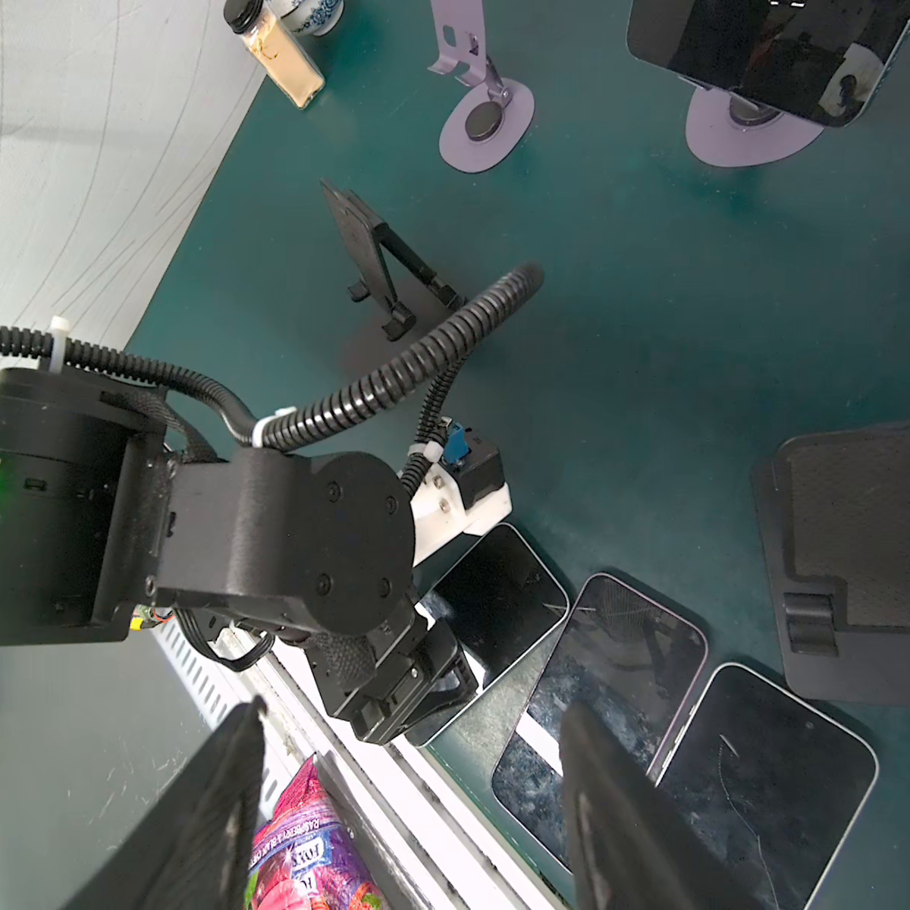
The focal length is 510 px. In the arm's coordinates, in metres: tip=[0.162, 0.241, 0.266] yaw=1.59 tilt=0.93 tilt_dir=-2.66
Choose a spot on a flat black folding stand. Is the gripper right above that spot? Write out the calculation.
Flat black folding stand: at (900, 552)
Going straight down, the gripper lands at: (623, 659)
Offset right in the picture ≈ 0.115 m
Offset up in the picture ≈ 0.040 m
Picture right, in the arm's axes = (cos(yaw), sin(yaw)) = (cos(1.59), sin(1.59)) = (-0.019, 1.000)
Picture up, in the arm's axes = (-sin(yaw), cos(yaw)) = (-1.000, -0.019)
Move = offset right × picture right + offset up × picture up = 0.115 × (-0.019, 1.000) + 0.040 × (-1.000, -0.019) = (-0.042, 0.114) m
Goal = tip + move = (0.162, 0.241) + (-0.042, 0.114) = (0.120, 0.355) m
Distance to move = √((-0.042)² + 0.114²) = 0.121 m
Lined up (within 0.02 m)? 0.121 ≥ 0.02, so no
